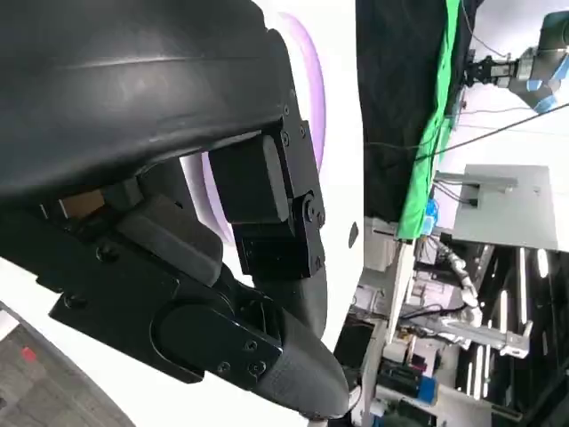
Query: Along the viewing direction, how far away is point (6, 276)?
Result: Around 15 centimeters.
Query: Is point (145, 373) nearer to the point the photo was taken from than point (90, 365)? (Y/N)
Result: N.
Query: i need the depth for point (122, 394)
Result: Around 21 centimeters.
Query: Which of point (211, 384) and point (101, 354) is at the greater distance from the camera?
Result: Point (211, 384).
Query: Taking depth into account, what's the distance between point (122, 394) and point (90, 365)?
Result: Around 4 centimeters.
Query: Distance, point (101, 354) to point (6, 276)?
Result: Around 7 centimeters.
